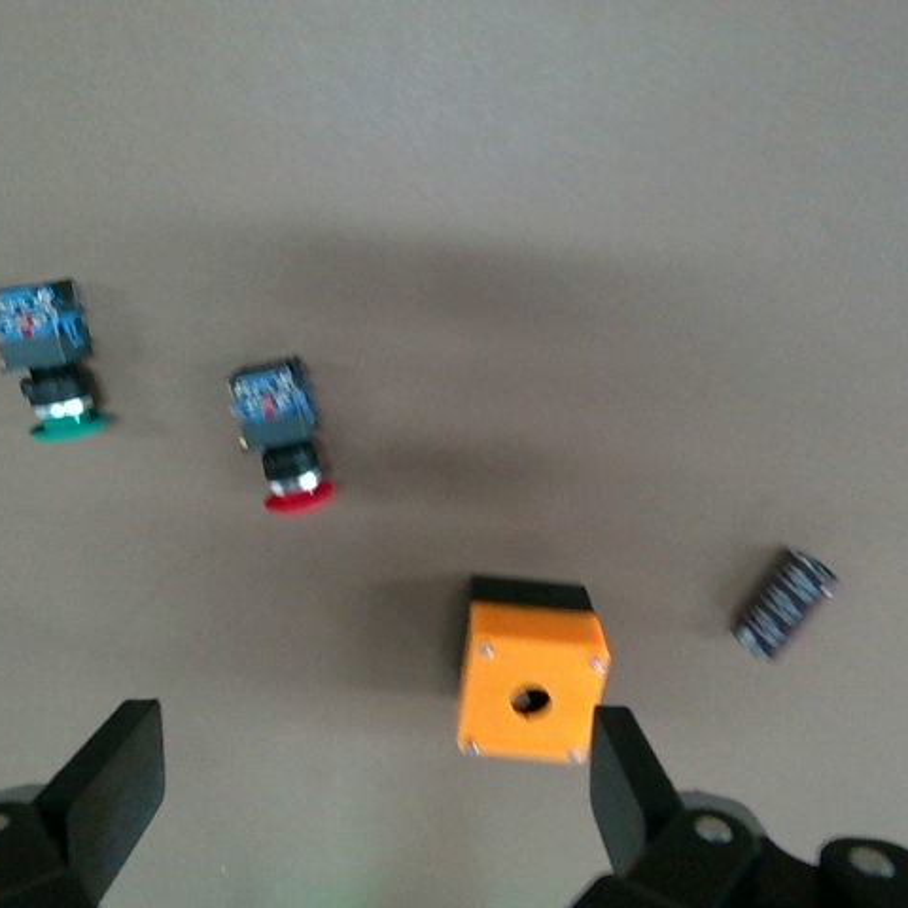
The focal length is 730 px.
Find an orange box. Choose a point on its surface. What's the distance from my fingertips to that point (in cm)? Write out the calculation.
Where the fingertips would meet: pixel (383, 723), depth ≈ 16.4 cm
Orange box: pixel (534, 672), depth ≈ 38.9 cm
Forward = object depth − fingertip depth = 38.9 − 16.4 = 22.5 cm
Right of the fingertips ≈ 6.5 cm
Down from the fingertips ≈ 5.5 cm
Distance = √(forward² + right² + down²) = √(22.5² + 6.5² + 5.5²) = 24.1 cm
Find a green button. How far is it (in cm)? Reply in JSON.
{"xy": [46, 360], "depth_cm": 35.7}
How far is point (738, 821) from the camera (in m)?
0.11
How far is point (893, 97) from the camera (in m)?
0.33
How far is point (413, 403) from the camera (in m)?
0.40
